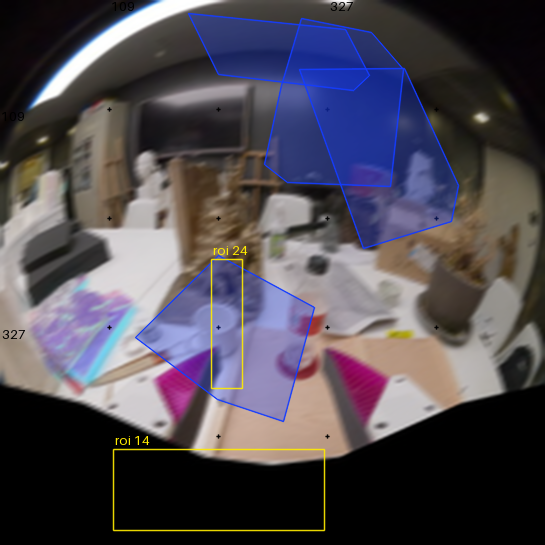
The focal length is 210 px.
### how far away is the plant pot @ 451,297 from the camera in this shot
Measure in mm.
430 millimetres

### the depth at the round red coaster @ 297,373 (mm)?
398 millimetres

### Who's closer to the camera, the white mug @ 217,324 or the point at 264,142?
The white mug @ 217,324

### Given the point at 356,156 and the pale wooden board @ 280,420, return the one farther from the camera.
The point at 356,156

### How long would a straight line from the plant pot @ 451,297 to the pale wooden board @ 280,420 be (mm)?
533 millimetres

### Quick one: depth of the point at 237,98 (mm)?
1689 millimetres

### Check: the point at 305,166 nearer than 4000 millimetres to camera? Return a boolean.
True

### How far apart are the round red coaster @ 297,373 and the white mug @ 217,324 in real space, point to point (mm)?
209 millimetres

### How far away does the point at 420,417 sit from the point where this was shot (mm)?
56 millimetres

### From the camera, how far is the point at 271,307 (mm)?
588 millimetres

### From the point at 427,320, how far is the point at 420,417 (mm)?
589 millimetres

